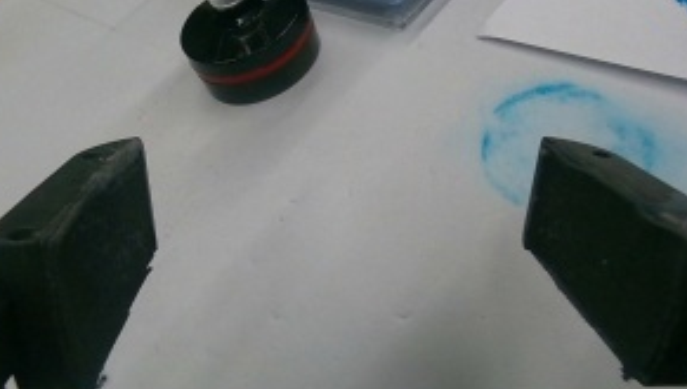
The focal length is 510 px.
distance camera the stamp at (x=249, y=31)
19.0 centimetres.
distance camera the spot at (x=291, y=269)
15.3 centimetres.
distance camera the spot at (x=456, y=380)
12.2 centimetres.
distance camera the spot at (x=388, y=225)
15.3 centimetres.
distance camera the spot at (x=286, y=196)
17.0 centimetres.
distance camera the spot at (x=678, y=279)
7.2 centimetres.
